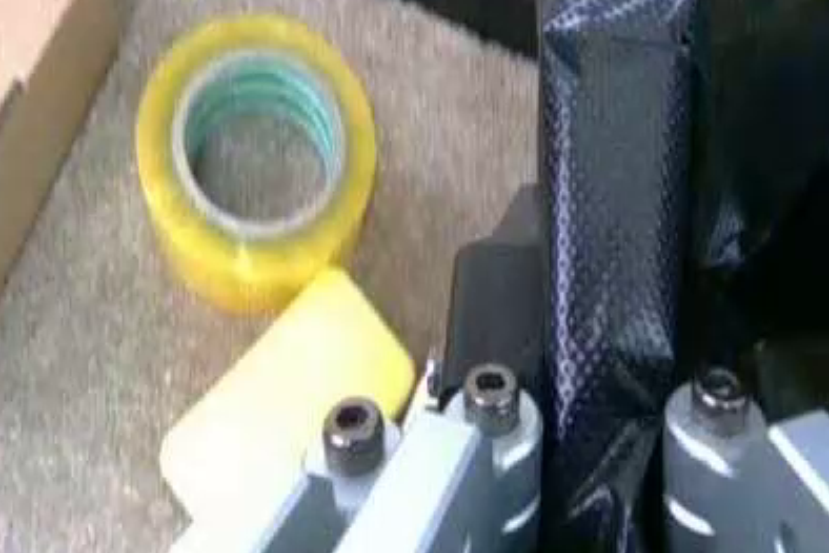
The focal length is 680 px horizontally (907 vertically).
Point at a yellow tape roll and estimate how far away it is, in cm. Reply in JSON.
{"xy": [259, 62], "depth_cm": 37.6}
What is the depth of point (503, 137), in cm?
45.5
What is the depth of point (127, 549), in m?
0.316
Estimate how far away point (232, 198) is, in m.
0.387
